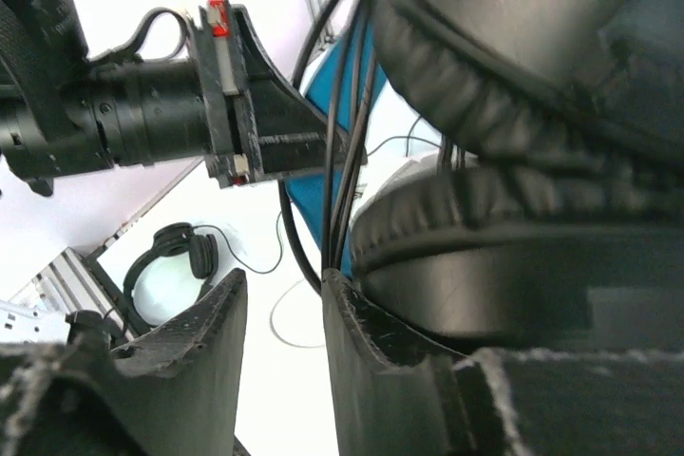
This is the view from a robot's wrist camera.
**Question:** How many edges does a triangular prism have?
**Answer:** A triangular prism has nine edges.

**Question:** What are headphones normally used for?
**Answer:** They are normally used for listening to sound privately, such as music or calls.

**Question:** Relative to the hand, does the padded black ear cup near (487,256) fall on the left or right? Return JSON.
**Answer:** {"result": "right"}

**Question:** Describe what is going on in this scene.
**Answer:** Large black padded ear cups fill the right side of the view, close to the camera, with dark gripper fingers along the bottom edge. Behind them, a black robotic arm or gripper reaches in from the upper left near several black cables and something blue. A smaller-looking pair of black headphones with a thin cable lies on a white surface at the left.

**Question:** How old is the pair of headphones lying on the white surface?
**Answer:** I can't tell how old the headphones are from a photo.

